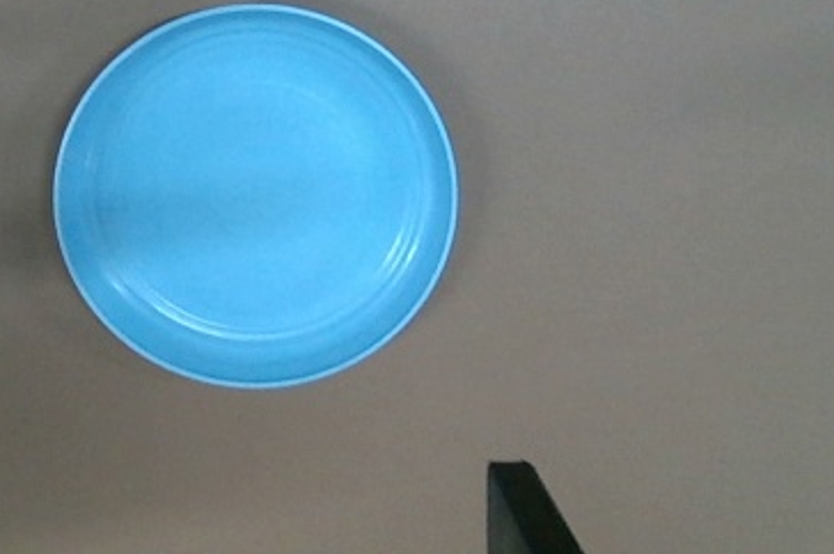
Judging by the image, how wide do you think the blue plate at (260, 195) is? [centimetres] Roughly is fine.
20
